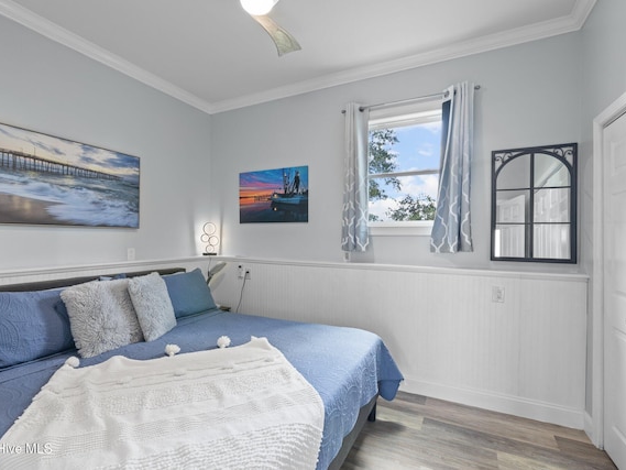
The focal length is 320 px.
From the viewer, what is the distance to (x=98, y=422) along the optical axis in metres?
1.14

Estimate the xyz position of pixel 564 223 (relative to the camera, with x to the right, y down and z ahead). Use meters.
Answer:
(1.77, -0.08, 2.32)

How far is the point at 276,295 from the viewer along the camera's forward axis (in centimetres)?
329

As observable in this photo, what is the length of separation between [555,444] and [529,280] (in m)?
1.03

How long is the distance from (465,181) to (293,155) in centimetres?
167

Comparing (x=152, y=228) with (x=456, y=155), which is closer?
(x=456, y=155)

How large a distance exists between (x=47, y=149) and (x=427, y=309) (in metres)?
3.15

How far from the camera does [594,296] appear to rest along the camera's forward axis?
2.09m

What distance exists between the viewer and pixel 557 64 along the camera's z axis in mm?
2378

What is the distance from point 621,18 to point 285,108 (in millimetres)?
2538

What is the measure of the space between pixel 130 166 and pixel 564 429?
3.94 metres

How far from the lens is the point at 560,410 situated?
228 centimetres

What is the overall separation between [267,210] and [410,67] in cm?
192

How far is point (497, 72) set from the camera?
2.54 metres

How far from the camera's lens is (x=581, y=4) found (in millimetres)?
2152

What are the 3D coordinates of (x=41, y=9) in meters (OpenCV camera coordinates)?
(-1.86, -1.54, 2.13)

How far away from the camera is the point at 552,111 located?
2.39 m

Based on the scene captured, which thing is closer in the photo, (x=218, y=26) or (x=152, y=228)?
(x=218, y=26)

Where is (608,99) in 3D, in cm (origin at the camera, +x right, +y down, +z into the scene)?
(173, -79, 193)

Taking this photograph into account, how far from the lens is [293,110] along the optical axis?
11.0 ft
